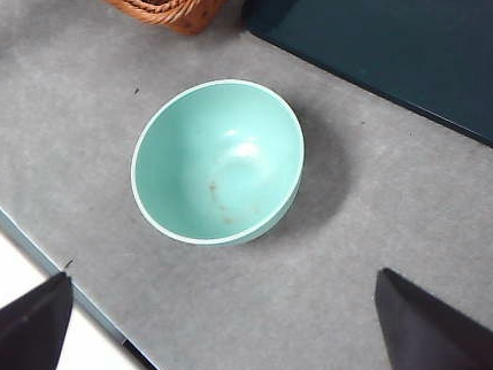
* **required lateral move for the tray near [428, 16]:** right
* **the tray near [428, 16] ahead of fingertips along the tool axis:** 0.31 meters
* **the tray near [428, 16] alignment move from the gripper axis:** right 0.16 meters, up 0.03 meters
